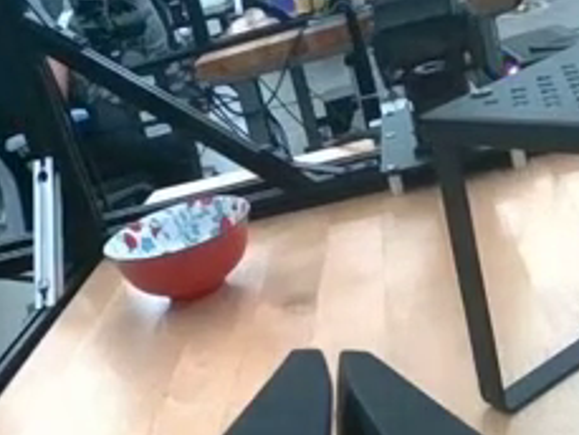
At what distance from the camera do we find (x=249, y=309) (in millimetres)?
613

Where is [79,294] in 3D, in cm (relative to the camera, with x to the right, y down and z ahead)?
(-19.5, 7.2, 75.3)

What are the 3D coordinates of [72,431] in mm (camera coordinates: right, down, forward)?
(-141, 139, 520)

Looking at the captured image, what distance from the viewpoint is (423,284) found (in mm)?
570

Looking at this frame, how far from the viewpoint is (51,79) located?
79.1 cm

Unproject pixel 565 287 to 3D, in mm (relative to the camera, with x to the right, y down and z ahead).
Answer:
(172, 44, 520)

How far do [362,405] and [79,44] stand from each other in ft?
2.60

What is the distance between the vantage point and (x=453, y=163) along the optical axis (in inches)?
14.21

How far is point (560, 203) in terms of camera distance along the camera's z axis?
2.075 ft

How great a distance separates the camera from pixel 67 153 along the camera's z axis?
0.80 m

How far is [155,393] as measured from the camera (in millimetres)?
536

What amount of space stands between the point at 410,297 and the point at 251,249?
21.8cm

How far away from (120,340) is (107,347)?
1.1 cm

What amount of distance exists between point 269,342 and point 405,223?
17.8 centimetres

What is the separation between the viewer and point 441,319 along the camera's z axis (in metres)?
0.52

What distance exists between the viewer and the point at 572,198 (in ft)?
2.09

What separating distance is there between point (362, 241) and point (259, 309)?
11.2cm

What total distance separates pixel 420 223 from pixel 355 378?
0.58m
